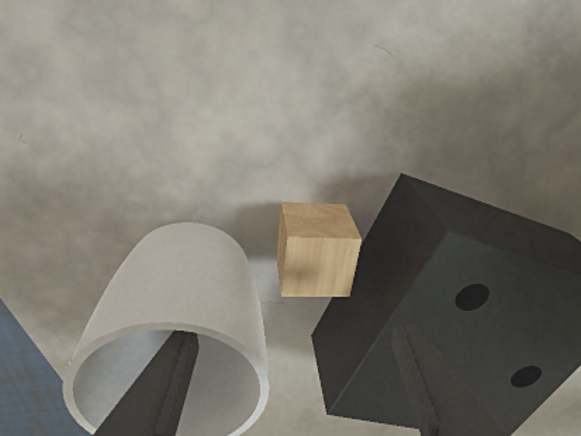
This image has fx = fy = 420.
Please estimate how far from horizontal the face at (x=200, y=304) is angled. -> About 89°.
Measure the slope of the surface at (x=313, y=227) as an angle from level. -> About 90°.
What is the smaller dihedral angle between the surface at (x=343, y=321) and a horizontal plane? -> About 90°.
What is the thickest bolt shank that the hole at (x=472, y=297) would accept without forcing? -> About 1.1 cm.
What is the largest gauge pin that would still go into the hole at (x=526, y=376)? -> About 1.1 cm.
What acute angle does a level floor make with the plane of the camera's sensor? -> About 30°.
